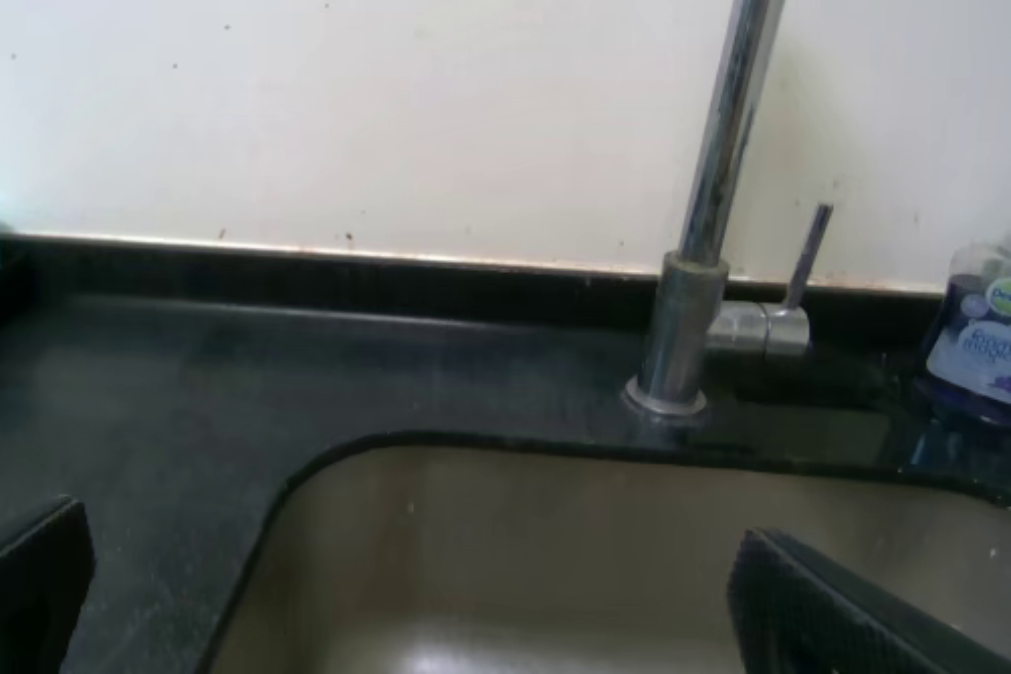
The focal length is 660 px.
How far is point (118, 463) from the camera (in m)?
0.350
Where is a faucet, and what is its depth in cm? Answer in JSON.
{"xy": [703, 321], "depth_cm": 37.3}
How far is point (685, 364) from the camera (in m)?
0.385
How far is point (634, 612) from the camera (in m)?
0.335
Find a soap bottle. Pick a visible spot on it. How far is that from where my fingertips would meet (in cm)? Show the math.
Where the fingertips would meet: at (413, 551), depth ≈ 9.7 cm
Soap bottle: at (989, 354), depth ≈ 39.5 cm
Ahead = object depth - fingertip depth = 39.5 - 9.7 = 29.8 cm
Right of the fingertips ≈ 34.8 cm
Down from the fingertips ≈ -1.2 cm
Straight-line distance = sqrt(ahead^2 + right^2 + down^2) = sqrt(29.8^2 + 34.8^2 + (-1.2)^2) = 45.8 cm
